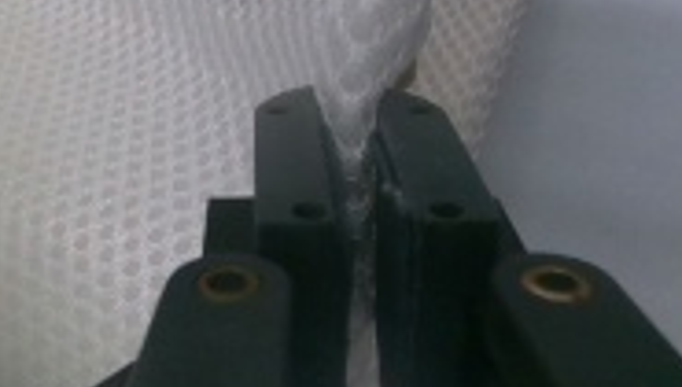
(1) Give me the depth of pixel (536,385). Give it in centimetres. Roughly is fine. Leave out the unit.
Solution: 6
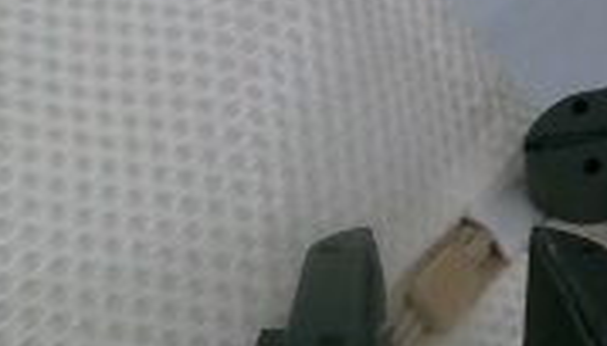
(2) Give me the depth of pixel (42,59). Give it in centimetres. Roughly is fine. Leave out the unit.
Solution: 13
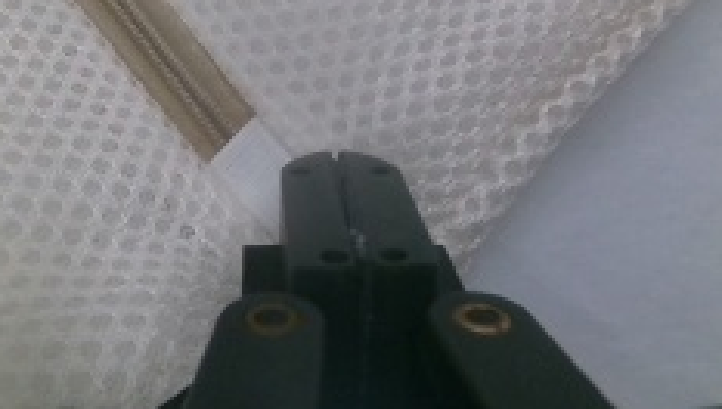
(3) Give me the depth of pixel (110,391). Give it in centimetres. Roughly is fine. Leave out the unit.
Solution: 8
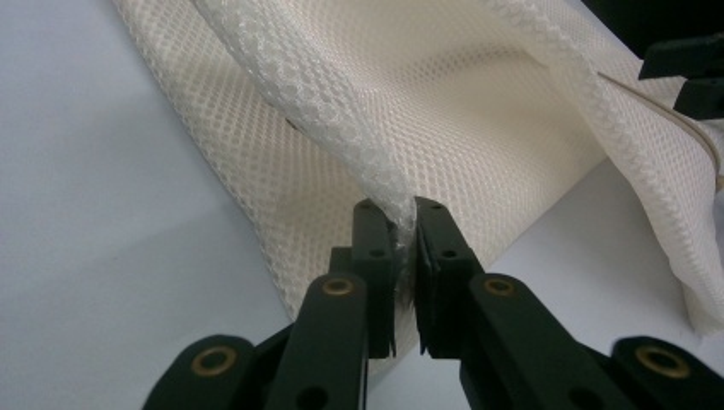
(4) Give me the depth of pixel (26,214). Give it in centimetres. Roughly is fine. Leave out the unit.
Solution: 11
